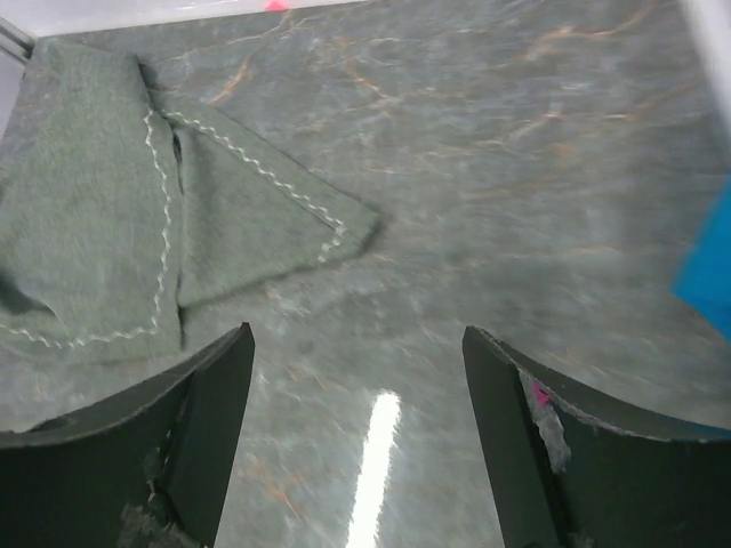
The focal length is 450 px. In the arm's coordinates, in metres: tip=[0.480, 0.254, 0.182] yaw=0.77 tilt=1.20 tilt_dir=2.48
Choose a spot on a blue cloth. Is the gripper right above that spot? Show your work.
Blue cloth: pixel (704, 282)
Going straight down, the gripper lands at: (442, 375)
Gap right in the image: about 0.121 m
Gap up in the image: about 0.022 m
Image right, in the arm's axes = (cos(yaw), sin(yaw)) = (cos(0.77), sin(0.77)) = (0.718, 0.696)
Image up, in the arm's axes = (-sin(yaw), cos(yaw)) = (-0.696, 0.718)
Move = gap right * image right + gap up * image up = 0.121 * (0.718, 0.696) + 0.022 * (-0.696, 0.718) = (0.072, 0.100) m
Goal = tip + move = (0.480, 0.254) + (0.072, 0.100) = (0.552, 0.354) m
Distance to move = sqrt(0.072^2 + 0.100^2) = 0.123 m
Lined up (within 0.02 m)? 0.123 >= 0.02, so no
